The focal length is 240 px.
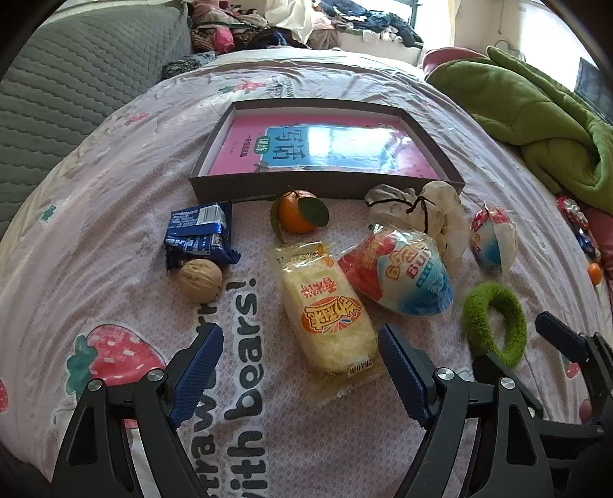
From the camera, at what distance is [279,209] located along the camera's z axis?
0.186 meters

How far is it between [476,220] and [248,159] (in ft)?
0.855

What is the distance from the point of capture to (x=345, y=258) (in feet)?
0.500

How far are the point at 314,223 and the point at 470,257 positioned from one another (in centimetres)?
14.9

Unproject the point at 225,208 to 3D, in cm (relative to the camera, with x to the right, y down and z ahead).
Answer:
(-6.8, -4.8, 19.9)

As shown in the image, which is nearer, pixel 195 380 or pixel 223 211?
pixel 195 380

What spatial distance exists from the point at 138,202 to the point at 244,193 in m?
0.128

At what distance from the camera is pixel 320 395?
0.120 m

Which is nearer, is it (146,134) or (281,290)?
(281,290)

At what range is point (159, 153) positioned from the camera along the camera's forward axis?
274 mm

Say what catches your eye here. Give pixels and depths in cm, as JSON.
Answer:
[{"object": "red-and-blue bagged ball", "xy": [402, 272], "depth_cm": 11.9}, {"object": "tangerine", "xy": [297, 217], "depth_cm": 18.2}, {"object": "dark shallow box", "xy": [326, 184], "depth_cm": 21.3}, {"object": "blue snack packet", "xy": [199, 234], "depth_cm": 17.1}, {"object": "yellow snack pack", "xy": [330, 307], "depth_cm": 12.8}, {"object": "walnut", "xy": [200, 280], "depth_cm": 15.1}]

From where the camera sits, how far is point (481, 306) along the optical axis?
0.430ft

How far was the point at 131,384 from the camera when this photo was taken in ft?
0.208

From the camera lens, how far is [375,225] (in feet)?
0.623

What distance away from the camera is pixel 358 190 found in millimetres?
218

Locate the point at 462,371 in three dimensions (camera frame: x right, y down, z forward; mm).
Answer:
(106, 72, 119)

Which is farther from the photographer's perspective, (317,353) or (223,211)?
(223,211)

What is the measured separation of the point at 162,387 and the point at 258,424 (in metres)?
0.071
